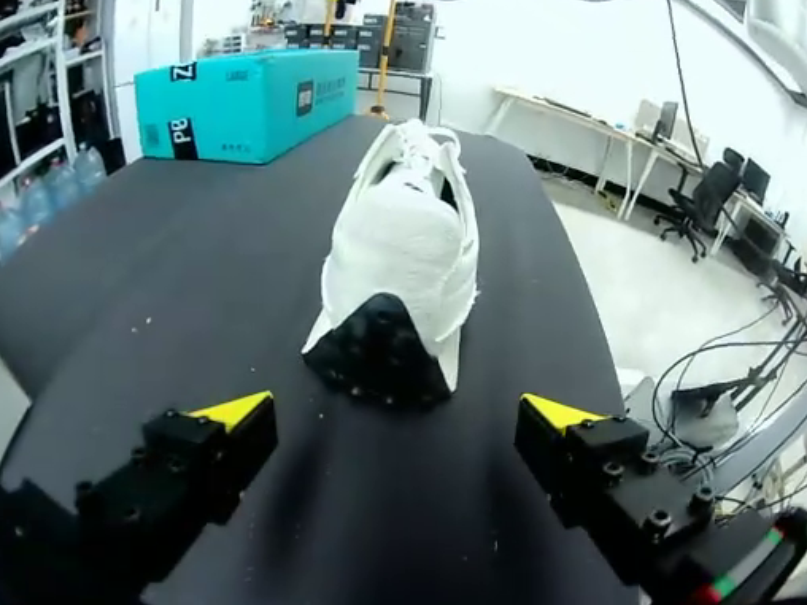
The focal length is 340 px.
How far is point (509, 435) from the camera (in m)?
0.17
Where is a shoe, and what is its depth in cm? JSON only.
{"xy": [401, 265], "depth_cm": 13.1}
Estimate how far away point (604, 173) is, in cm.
279.0
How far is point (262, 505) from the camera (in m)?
0.12
